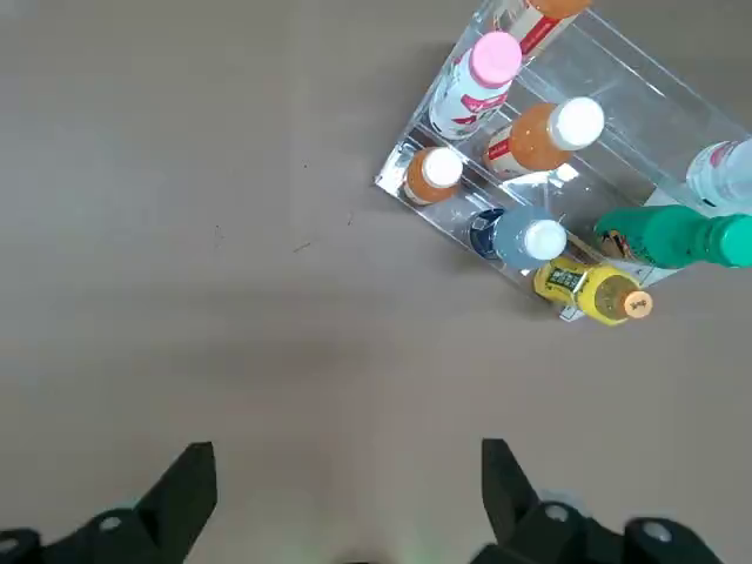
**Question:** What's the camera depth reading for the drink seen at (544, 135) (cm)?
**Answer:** 38.4

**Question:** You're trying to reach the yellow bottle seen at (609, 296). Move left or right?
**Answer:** right

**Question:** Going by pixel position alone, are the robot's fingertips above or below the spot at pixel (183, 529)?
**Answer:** above

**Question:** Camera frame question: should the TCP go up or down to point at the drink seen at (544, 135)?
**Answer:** up

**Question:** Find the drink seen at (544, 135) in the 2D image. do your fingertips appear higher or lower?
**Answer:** lower

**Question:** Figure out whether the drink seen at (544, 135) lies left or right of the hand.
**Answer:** right

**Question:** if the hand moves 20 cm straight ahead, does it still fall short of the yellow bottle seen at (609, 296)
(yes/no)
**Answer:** yes

